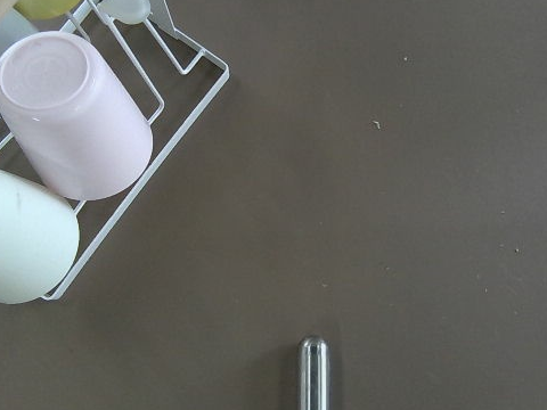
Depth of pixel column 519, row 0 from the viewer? I'd say 459mm.
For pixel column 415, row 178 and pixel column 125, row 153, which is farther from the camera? Pixel column 415, row 178 is further away.
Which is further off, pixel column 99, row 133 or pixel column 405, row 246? I think pixel column 405, row 246.
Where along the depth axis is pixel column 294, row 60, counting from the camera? Pixel column 294, row 60 sits about 446mm away.
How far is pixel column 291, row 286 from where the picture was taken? That's 414mm.
